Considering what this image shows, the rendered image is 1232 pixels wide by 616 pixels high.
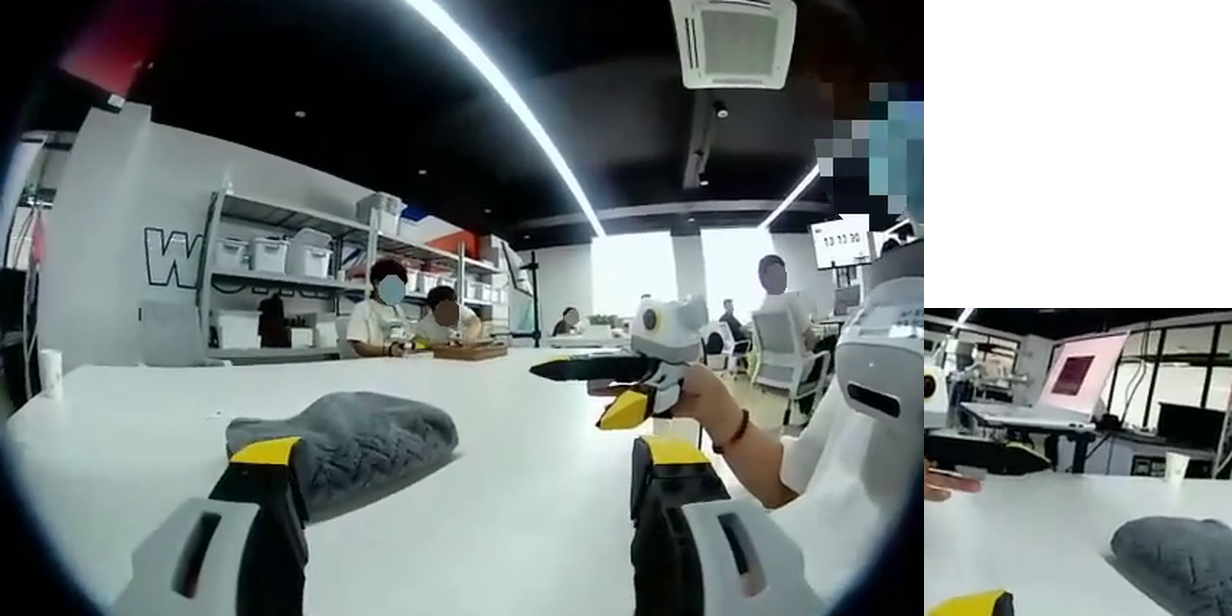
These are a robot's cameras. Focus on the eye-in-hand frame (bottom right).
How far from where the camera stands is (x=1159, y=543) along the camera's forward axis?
1.069 feet

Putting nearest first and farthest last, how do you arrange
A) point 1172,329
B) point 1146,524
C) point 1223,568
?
point 1223,568
point 1146,524
point 1172,329

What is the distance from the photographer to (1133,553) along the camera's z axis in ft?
1.120

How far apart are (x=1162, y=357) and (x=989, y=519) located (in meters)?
4.647

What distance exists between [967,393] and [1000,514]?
5570 mm

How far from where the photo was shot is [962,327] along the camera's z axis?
21.510 feet

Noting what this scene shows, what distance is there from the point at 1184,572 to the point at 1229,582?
45mm

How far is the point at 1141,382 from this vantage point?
4.949 m

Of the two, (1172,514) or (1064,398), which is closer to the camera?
(1172,514)

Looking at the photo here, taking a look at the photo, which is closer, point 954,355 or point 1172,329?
point 1172,329

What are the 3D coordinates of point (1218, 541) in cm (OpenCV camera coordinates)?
(14.3, 8.5, 31.6)

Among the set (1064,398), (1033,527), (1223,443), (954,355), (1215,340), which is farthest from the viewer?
(954,355)

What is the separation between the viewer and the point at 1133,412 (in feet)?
16.529

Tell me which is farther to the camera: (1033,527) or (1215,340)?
(1215,340)

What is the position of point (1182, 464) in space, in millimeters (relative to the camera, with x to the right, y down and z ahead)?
(301, 8, 924)

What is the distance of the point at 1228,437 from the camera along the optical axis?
8.922ft

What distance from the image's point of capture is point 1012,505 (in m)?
0.532

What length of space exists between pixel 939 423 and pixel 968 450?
0.145ft

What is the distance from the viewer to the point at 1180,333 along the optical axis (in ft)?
14.132

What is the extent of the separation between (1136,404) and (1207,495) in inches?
170.02

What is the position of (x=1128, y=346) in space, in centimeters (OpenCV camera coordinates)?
(79.3, -193.1, 527.9)

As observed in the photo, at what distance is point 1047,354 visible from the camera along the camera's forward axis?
19.205ft

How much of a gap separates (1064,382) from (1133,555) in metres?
0.666
